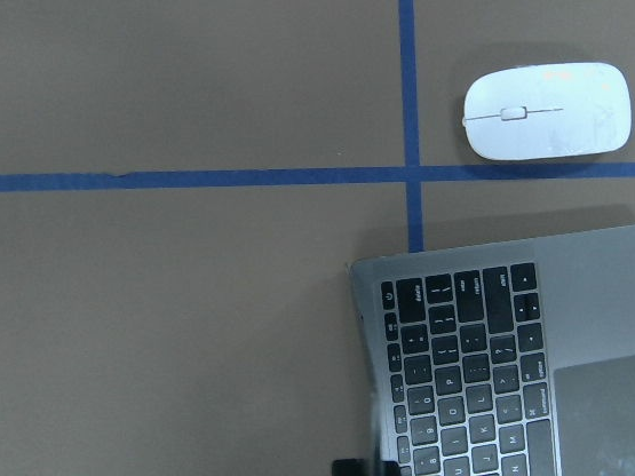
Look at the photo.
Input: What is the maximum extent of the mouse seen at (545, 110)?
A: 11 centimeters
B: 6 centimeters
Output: A: 11 centimeters
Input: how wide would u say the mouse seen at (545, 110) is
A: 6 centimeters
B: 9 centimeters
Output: A: 6 centimeters
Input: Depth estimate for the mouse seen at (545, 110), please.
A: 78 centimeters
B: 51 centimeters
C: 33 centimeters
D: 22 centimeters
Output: C: 33 centimeters
